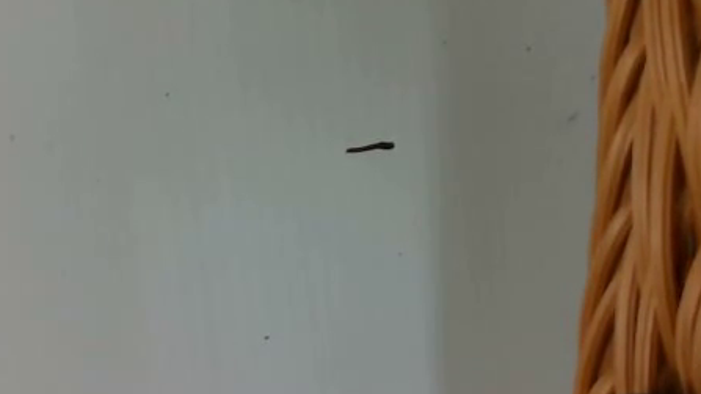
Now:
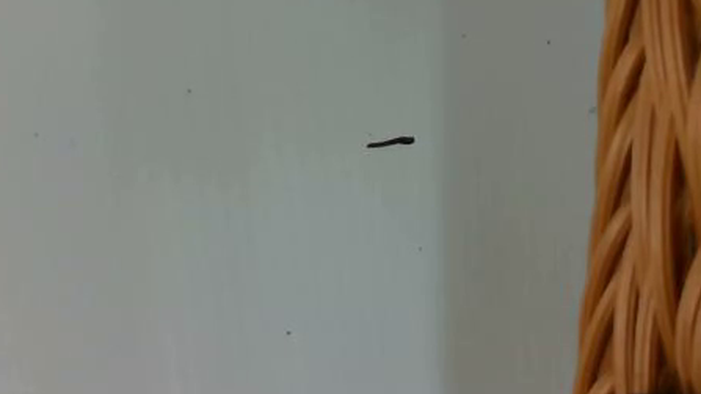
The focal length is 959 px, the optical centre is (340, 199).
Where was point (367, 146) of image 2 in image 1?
[347, 152]
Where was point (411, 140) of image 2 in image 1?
[391, 145]
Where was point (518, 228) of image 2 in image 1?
[503, 238]
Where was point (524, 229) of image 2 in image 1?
[509, 239]
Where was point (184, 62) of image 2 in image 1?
[164, 66]
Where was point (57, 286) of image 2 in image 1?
[31, 295]
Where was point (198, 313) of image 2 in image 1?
[176, 323]
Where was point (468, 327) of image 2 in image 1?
[452, 338]
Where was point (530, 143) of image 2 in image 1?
[516, 152]
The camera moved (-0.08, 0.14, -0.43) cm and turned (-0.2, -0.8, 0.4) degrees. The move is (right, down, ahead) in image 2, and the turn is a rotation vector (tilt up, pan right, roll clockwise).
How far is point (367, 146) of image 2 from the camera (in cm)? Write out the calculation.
In image 1: (347, 152)
Lens distortion: small
Without the rotation = (347, 152) rotated by (0.2, 0.8, -0.4) degrees = (360, 149)
Disparity in x = 360 − 367 = -7 px, too small to triangulate
Estimated depth ≈ 24.1 cm
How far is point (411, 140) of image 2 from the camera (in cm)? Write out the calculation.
In image 1: (391, 145)
Lens distortion: small
Without the rotation = (391, 145) rotated by (0.2, 0.8, -0.4) degrees = (404, 141)
Disparity in x = 404 − 411 = -7 px, too small to triangulate
Estimated depth ≈ 24.7 cm
